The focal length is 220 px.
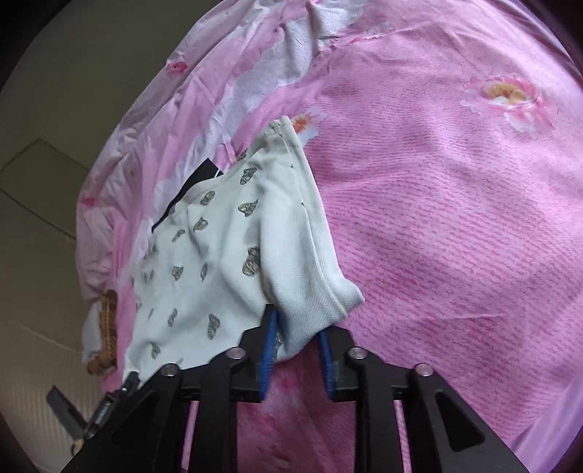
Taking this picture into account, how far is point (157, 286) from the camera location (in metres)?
0.244

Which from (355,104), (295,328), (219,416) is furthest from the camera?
(355,104)

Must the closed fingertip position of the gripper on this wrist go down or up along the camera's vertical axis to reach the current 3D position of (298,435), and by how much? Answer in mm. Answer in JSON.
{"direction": "down", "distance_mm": 88}

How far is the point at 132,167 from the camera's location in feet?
1.726

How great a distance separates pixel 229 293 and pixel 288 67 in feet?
1.158

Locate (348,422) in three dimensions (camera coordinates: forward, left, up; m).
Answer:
(0.095, -0.030, -0.096)

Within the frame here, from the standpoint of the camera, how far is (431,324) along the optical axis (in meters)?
0.081

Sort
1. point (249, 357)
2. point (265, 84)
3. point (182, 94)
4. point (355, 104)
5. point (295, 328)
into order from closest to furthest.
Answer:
1. point (249, 357)
2. point (295, 328)
3. point (355, 104)
4. point (265, 84)
5. point (182, 94)

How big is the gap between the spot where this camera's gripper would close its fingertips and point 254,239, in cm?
5.8

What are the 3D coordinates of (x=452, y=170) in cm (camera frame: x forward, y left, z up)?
(9.0, -8.2, 4.2)

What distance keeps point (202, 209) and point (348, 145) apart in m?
0.171

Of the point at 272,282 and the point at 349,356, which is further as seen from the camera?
the point at 272,282

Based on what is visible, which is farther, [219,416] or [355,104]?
[355,104]

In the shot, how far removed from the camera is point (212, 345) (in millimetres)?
156

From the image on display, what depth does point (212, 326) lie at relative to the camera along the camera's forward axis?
0.530 ft

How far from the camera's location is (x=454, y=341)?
73 mm

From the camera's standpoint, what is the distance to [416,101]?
0.400 ft

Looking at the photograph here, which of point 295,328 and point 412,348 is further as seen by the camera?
point 295,328

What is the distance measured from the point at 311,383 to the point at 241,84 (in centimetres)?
46.6

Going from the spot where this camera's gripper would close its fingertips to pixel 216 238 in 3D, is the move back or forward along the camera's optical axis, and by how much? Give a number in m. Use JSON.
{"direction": "forward", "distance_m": 0.060}

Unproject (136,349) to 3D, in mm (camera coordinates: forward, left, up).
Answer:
(220, 208, -131)

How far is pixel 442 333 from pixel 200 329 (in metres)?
0.174

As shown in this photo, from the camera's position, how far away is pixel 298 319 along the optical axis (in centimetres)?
10.6

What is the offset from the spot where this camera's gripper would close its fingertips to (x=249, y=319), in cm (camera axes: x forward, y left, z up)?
(1.0, 3.1, -0.8)

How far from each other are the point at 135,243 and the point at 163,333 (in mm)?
407

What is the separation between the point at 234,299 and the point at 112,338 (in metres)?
0.606

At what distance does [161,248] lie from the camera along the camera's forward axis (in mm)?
263
